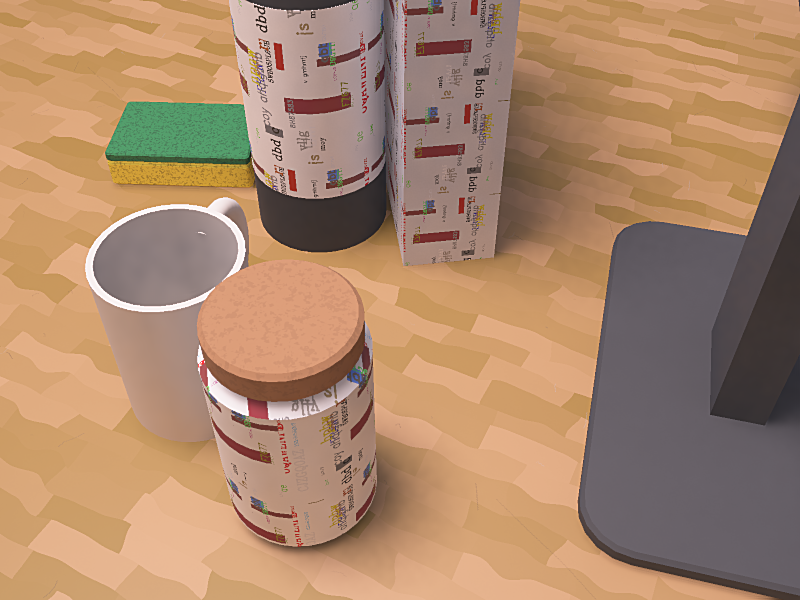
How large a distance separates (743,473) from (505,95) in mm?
207

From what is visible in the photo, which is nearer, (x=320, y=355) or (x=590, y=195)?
(x=320, y=355)

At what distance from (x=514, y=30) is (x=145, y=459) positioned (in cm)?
26.1

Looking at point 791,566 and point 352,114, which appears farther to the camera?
point 352,114

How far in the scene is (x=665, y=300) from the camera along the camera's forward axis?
0.477 m

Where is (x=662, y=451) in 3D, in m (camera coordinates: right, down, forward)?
(0.120, 0.069, 0.410)

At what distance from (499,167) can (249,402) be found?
0.210 metres

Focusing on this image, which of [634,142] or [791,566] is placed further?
[634,142]

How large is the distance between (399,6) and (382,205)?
0.455 ft

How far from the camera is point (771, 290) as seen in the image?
36.4 centimetres

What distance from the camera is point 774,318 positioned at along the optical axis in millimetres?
374

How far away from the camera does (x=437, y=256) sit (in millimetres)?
507

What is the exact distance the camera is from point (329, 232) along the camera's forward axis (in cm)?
50.7

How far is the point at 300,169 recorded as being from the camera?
475 mm

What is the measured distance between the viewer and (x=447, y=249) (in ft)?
1.654

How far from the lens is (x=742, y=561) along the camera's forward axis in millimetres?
373

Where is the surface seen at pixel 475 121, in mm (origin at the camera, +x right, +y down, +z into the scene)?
(37, -88, 445)
